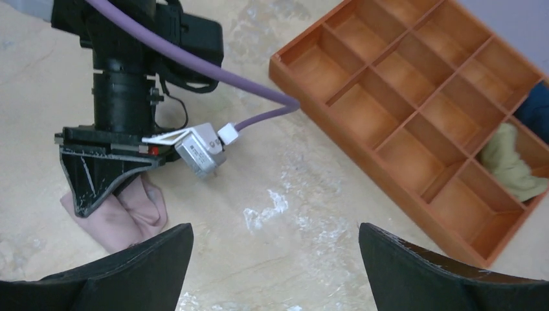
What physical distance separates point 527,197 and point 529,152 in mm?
63

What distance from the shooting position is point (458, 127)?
0.388 metres

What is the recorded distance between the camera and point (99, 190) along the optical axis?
0.975 ft

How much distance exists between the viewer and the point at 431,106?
1.284 feet

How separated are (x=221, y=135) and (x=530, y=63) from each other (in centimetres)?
42.3

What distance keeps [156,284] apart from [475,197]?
40.0 cm

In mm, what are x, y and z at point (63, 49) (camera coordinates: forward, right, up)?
(389, -302, 153)

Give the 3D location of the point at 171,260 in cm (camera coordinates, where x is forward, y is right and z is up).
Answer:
(11.3, -4.4, -4.1)

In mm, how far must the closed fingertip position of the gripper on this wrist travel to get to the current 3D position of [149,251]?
66

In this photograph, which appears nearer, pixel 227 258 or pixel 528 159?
pixel 227 258

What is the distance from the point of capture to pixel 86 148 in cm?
27.0

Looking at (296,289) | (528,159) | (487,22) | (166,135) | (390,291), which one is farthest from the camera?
(487,22)

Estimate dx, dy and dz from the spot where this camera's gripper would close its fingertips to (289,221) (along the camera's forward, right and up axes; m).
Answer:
(0.202, 0.014, -0.041)

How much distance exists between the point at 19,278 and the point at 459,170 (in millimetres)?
524

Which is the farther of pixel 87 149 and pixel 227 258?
pixel 227 258

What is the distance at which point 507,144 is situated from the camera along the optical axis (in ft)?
1.125

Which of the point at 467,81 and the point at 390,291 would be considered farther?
the point at 467,81

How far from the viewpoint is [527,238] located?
35.9cm

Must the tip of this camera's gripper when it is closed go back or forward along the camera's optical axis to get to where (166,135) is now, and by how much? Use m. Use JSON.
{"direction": "forward", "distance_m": 0.118}

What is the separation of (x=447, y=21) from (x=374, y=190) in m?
0.282

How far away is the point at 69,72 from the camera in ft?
1.249

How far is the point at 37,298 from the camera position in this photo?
52mm

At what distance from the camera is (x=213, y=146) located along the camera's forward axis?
0.277 meters

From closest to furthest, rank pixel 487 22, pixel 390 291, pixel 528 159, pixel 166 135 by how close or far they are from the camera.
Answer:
pixel 390 291, pixel 166 135, pixel 528 159, pixel 487 22

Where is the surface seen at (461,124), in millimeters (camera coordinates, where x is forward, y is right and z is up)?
(390, 254, 49)

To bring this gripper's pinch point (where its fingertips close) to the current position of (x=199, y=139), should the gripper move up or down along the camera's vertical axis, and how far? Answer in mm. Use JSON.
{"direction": "up", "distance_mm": 54}

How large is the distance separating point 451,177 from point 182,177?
331mm
